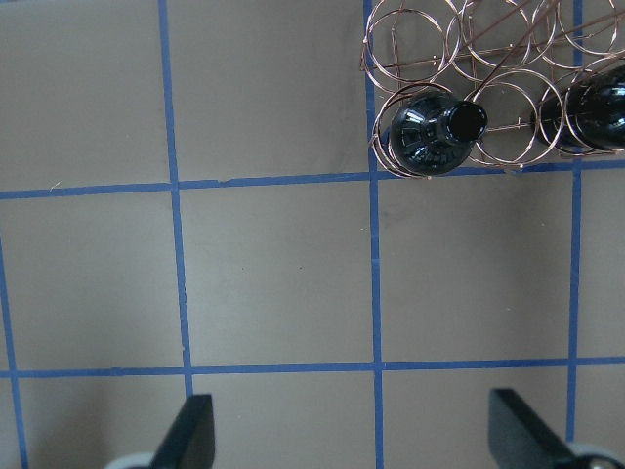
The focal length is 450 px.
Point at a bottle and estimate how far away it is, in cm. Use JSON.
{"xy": [443, 127], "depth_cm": 30.0}
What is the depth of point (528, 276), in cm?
54.7
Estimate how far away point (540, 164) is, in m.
0.531
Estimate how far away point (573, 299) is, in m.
0.547
